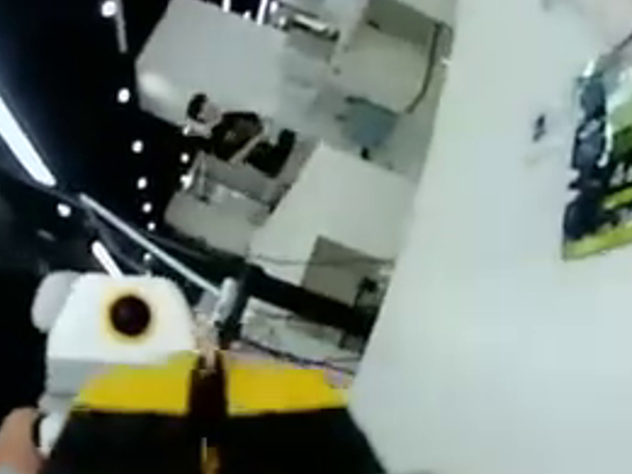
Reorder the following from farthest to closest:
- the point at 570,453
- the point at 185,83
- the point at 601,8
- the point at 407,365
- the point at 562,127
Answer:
the point at 185,83
the point at 407,365
the point at 562,127
the point at 570,453
the point at 601,8

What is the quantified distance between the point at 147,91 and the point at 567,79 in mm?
4636

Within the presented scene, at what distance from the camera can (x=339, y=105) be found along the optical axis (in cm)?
427.5

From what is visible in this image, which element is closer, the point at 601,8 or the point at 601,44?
the point at 601,8

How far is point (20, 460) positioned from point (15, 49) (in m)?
3.444

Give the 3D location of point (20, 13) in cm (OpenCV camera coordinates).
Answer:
(-188.2, -140.1, 263.7)

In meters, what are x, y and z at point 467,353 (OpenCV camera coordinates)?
(0.123, 0.096, 0.389)

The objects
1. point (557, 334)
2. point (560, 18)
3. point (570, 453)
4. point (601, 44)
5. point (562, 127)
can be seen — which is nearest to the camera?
point (570, 453)

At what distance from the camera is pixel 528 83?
0.447 metres

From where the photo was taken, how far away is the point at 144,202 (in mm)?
5601

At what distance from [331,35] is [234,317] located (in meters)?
3.632

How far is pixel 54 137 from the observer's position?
3.886 m

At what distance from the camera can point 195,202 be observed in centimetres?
555.3

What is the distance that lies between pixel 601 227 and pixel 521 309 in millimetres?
87

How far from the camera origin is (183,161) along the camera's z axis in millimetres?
5404

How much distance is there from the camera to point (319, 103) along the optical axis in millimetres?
4319

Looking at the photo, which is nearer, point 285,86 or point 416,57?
point 416,57

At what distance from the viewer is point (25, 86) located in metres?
3.131

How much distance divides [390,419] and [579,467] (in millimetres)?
264

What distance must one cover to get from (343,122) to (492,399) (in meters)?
4.168

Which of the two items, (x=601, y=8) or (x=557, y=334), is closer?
(x=601, y=8)

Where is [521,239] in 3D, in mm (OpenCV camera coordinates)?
(162, 8, 379)

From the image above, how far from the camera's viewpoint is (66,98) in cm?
376.4
